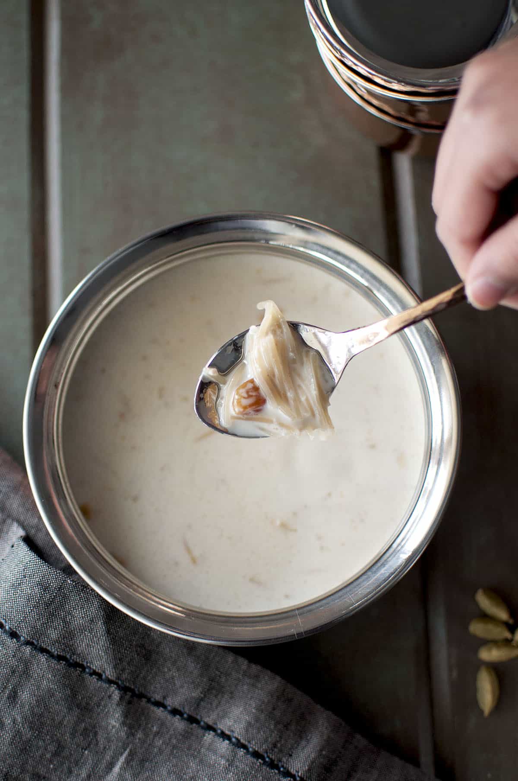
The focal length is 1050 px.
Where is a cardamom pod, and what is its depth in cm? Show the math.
Location: (487, 689)
Endpoints: (486, 664), (487, 715)
Size in the image = sqrt((487 - 486)**2 + (715 - 664)**2) = 51 px
Physical size ~ 1.8 cm
Depth = focal length * physical size / size in the image = 1050 * 1.8 / 51 = 37.1 cm
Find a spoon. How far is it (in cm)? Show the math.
Location: (323, 346)
Endpoints: (194, 397), (463, 297)
Size in the image = sqrt((463 - 194)**2 + (397 - 297)**2) = 287 px
Physical size ~ 9.0 cm
Depth = focal length * physical size / size in the image = 1050 * 9.0 / 287 = 32.9 cm
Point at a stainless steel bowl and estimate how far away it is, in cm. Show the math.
Location: (136, 275)
Endpoints: (26, 407), (457, 441)
Size in the image = sqrt((457 - 26)**2 + (441 - 407)**2) = 432 px
Physical size ~ 14.2 cm
Depth = focal length * physical size / size in the image = 1050 * 14.2 / 432 = 34.5 cm
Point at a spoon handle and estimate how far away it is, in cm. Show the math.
Location: (405, 318)
Endpoints: (353, 343), (464, 290)
Size in the image = sqrt((464 - 353)**2 + (343 - 290)**2) = 123 px
Physical size ~ 3.6 cm
Depth = focal length * physical size / size in the image = 1050 * 3.6 / 123 = 30.7 cm
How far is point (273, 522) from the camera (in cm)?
35.1
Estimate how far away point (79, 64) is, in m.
0.387
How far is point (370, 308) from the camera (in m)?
0.357
